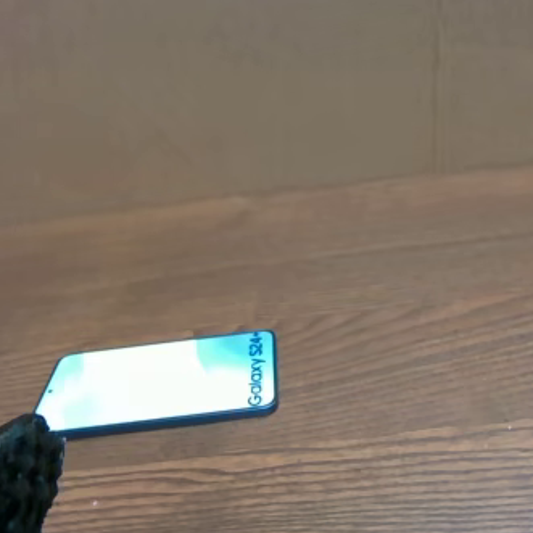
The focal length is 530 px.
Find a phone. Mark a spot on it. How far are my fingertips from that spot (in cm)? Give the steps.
Where the fingertips would meet: at (305, 443), depth ≈ 9.5 cm
Phone: at (192, 380), depth ≈ 34.4 cm
Ahead = object depth − fingertip depth = 34.4 − 9.5 = 24.9 cm
Right of the fingertips ≈ -7.7 cm
Down from the fingertips ≈ 4.7 cm
Straight-line distance = √(ahead² + right² + down²) = √(24.9² + (-7.7)² + 4.7²) = 26.5 cm
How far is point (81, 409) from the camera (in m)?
0.332
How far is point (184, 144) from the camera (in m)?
0.592
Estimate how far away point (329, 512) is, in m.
0.263
